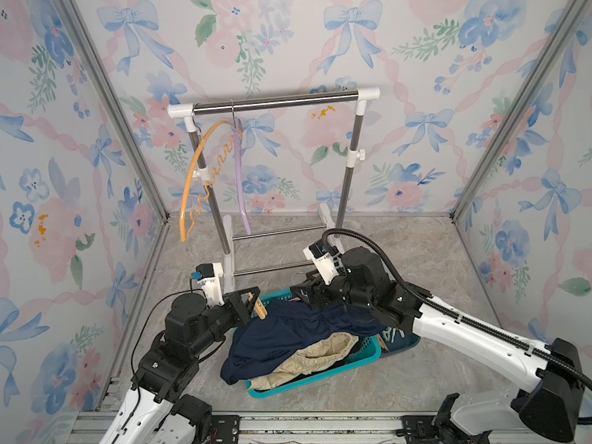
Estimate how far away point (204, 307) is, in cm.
52.1
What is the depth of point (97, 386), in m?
0.865
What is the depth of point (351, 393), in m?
0.820
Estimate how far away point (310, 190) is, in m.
1.184
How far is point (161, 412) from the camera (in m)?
0.477
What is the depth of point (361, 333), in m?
0.794
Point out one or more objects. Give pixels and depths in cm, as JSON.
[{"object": "silver aluminium corner post", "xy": [132, 142], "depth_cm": 98.9}]
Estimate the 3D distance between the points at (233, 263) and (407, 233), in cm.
66.7
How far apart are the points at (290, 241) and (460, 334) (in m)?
0.746
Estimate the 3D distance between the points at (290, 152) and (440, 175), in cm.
56.4
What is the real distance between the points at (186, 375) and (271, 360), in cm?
26.4
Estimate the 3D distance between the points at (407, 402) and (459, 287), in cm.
43.6
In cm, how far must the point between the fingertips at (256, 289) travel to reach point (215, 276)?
11.2
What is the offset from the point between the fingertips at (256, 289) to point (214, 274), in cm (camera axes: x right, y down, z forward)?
-7.9, -4.1, -7.3
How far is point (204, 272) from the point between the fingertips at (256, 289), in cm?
13.6
